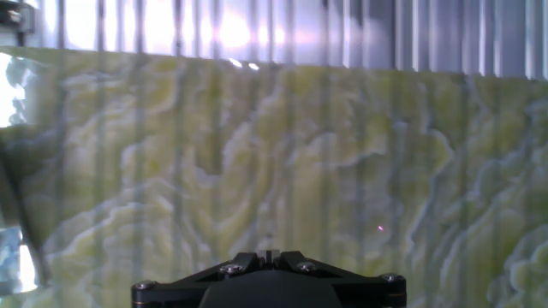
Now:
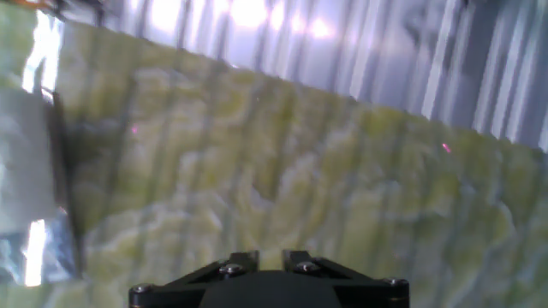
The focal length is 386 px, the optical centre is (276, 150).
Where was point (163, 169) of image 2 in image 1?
[106, 166]
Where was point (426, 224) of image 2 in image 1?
[369, 166]
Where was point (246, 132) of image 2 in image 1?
[179, 115]
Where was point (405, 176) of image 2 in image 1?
[338, 125]
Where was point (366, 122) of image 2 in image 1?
[291, 83]
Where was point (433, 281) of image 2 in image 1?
[388, 218]
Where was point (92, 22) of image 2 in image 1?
[12, 43]
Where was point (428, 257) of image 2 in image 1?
[378, 196]
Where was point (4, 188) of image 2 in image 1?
out of view
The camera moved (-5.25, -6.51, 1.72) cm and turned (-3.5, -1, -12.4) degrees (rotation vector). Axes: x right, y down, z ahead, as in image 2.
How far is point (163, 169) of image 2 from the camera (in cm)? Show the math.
Same point in image 1: (106, 166)
Lens distortion: small
Without the rotation = (106, 166) rotated by (3.5, 1, 12.4) degrees = (117, 107)
Parallax in y = 107 - 169 = -62 px
Pixels from centre = 107 - 150 = -43 px
Depth = (focal length * move down - pixels from centre * move ahead) / parallax = (386 * (-6.51) - (-43) * 1.72) / (-62) = (-2512.86 - (-73.96)) / (-62) = -2438.9 / (-62) = 39.3 cm
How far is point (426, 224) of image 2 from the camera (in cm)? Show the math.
Same point in image 1: (369, 166)
Lens distortion: small
Without the rotation = (369, 166) rotated by (3.5, 1, 12.4) degrees = (373, 163)
Parallax in y = 163 - 224 = -61 px
Pixels from centre = 163 - 150 = 13 px
Depth = (focal length * move down - pixels from centre * move ahead) / parallax = (386 * (-6.51) - 13 * 1.72) / (-61) = (-2512.86 - 22.36) / (-61) = -2535.22 / (-61) = 41.6 cm
